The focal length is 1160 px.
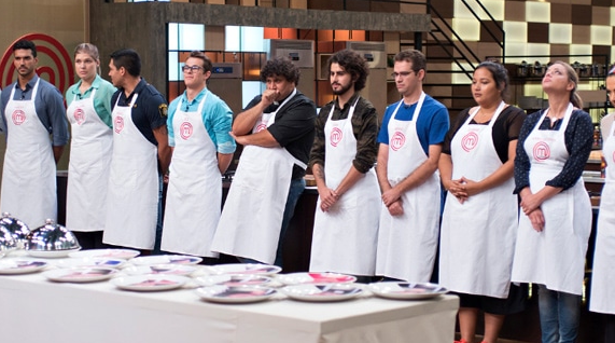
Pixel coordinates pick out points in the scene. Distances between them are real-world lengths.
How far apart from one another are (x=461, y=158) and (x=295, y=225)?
1205mm

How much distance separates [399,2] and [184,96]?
25.1 ft

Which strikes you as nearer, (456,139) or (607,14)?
(456,139)

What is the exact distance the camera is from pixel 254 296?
3.07m

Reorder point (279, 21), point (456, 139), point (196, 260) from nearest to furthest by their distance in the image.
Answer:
point (196, 260), point (456, 139), point (279, 21)

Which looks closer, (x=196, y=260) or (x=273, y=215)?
(x=196, y=260)

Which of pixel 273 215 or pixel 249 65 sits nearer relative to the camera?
pixel 273 215

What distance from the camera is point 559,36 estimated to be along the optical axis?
15.9 m

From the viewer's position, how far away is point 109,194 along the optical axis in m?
6.18

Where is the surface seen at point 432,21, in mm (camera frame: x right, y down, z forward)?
(1532, -1843, 14122)

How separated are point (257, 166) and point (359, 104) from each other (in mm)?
624

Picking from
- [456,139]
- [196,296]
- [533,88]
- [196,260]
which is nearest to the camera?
[196,296]

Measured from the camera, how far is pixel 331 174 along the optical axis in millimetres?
5387

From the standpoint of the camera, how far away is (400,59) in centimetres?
516

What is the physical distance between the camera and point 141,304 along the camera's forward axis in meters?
3.20

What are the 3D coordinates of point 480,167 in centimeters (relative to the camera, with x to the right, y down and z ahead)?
(75, -2, 497)

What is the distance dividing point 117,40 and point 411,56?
492cm

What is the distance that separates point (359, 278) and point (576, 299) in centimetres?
112

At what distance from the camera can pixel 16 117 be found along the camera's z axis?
6.49m

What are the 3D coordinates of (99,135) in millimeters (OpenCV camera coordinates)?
(-1127, -196, 6319)

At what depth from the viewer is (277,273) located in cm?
364

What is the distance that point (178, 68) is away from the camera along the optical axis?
34.6 ft

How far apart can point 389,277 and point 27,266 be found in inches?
82.5
